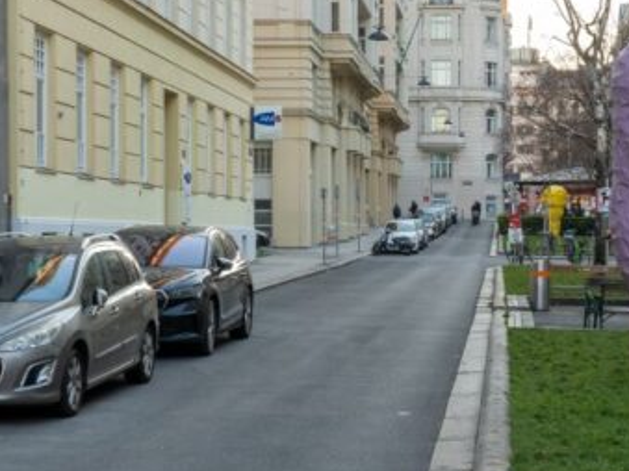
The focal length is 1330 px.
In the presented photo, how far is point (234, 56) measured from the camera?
41.7 m

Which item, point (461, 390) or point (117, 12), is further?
point (117, 12)

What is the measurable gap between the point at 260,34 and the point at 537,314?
3153 cm

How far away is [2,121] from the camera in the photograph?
879 inches

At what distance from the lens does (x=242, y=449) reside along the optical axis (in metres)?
9.72

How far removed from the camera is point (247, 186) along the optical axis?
43.5 metres

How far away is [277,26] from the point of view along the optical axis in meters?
51.0

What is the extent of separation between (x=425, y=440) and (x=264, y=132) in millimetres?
28333

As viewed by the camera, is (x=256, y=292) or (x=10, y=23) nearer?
(x=10, y=23)

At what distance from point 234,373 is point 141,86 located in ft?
58.5

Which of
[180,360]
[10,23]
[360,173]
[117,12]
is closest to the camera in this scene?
[180,360]

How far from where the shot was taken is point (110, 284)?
13123mm

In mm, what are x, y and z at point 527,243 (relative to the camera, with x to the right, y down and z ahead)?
(8741, 344, 54104)

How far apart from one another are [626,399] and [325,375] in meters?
4.15

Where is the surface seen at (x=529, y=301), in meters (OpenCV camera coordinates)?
(3.71, 1.14, 22.77)

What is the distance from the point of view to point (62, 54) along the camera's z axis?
2517 cm

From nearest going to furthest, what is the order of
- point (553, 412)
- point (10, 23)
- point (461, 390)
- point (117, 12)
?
point (553, 412) → point (461, 390) → point (10, 23) → point (117, 12)

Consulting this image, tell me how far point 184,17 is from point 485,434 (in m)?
26.8

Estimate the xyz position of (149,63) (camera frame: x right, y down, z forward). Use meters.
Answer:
(-3.82, -3.99, 31.38)

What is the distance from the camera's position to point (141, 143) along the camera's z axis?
1235 inches

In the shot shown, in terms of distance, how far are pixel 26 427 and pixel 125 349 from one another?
7.54 feet

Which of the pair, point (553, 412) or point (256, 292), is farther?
point (256, 292)

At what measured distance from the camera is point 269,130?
3638 cm
